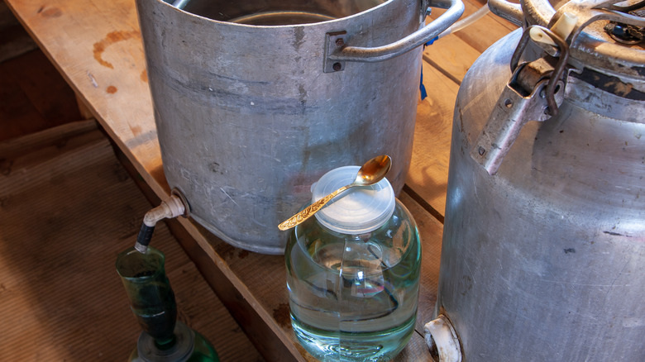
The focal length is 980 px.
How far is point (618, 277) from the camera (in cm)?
92.0
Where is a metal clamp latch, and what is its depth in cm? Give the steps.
Pixel: (523, 100)
Edges: (482, 164), (561, 39)
Span in pixels = √((561 - 482)² + (164 - 39)²) = 148 px
Actual span ≈ 13.0 cm
Depth = focal length × actual span / span in pixels = 980 × 13.0 / 148 = 86.1 cm
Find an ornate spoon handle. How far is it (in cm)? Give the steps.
Pixel: (311, 209)
Edges: (279, 229), (352, 183)
Span in pixels = √((352 - 279)² + (229 - 183)²) = 86 px
Actual span ≈ 9.5 cm
Depth = focal length × actual span / span in pixels = 980 × 9.5 / 86 = 108.3 cm
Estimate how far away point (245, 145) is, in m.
1.147
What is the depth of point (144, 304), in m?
1.460
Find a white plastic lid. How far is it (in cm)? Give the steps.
Pixel: (353, 202)
Edges: (312, 192), (394, 211)
Span in pixels = √((394 - 312)² + (211 - 192)²) = 84 px
Actual span ≈ 9.2 cm
Depth = focal length × actual span / span in pixels = 980 × 9.2 / 84 = 107.3 cm
